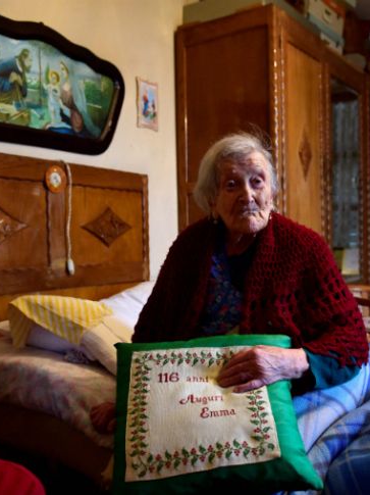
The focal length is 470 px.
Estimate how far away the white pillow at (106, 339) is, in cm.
160.1
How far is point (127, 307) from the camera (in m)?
2.19
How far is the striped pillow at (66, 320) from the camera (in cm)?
173.5
